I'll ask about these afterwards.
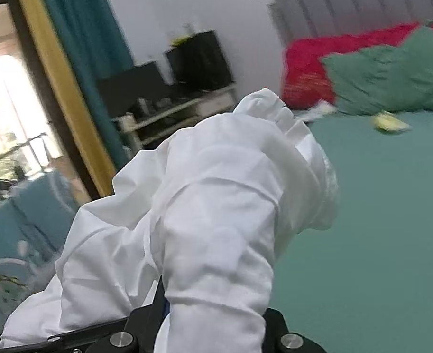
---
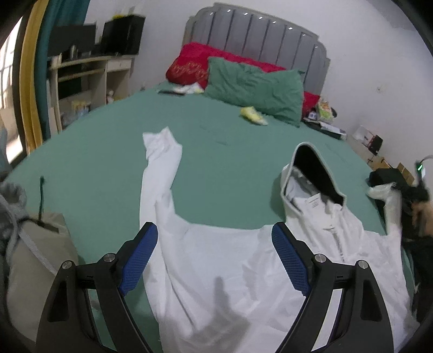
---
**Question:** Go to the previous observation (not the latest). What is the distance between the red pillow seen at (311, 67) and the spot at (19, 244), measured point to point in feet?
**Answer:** ~5.0 feet

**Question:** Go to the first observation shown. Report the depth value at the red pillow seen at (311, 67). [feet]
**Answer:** ~4.5 feet

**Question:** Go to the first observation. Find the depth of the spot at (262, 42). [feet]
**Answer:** ~6.0 feet

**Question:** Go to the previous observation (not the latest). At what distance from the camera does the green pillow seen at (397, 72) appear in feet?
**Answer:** ~3.0 feet

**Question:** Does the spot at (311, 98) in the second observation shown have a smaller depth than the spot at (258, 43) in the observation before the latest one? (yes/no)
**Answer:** yes

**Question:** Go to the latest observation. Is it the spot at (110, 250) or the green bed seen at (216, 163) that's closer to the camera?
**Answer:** the spot at (110, 250)

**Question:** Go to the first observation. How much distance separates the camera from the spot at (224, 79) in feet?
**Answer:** ~6.3 feet

